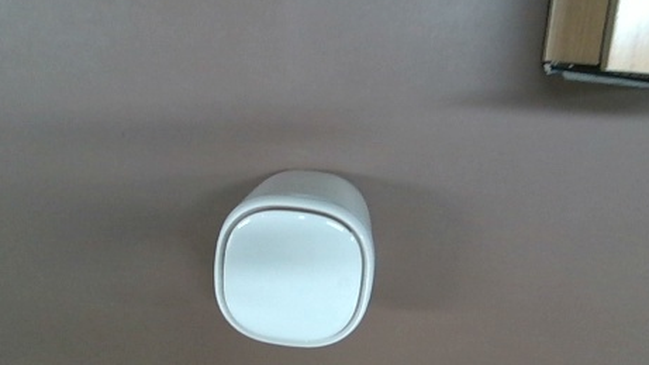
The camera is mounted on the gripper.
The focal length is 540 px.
true width of the lid near (x=294, y=265): 12 cm.
